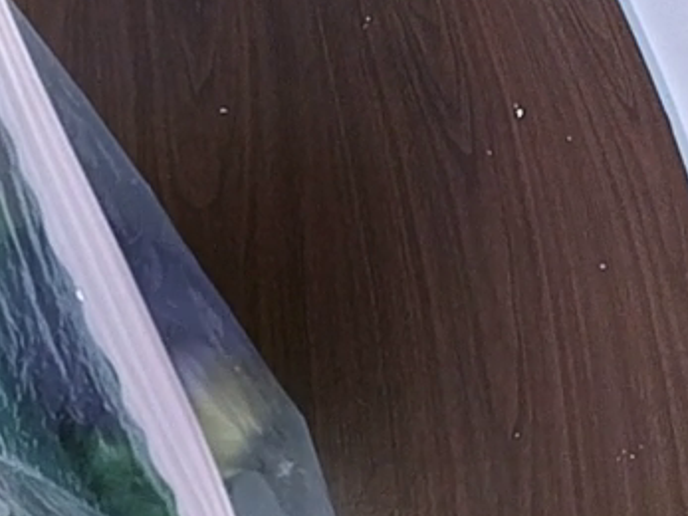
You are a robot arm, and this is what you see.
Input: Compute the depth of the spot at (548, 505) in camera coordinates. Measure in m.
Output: Close to 0.414 metres.
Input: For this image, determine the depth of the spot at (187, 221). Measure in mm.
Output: Maybe 417 millimetres.
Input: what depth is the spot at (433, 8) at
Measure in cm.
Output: Its depth is about 54.4 centimetres.
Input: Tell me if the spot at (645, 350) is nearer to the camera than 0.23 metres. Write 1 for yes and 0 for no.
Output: 0
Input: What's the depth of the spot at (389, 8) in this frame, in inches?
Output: About 20.9 inches.
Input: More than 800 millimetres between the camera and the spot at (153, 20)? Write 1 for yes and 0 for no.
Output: 0
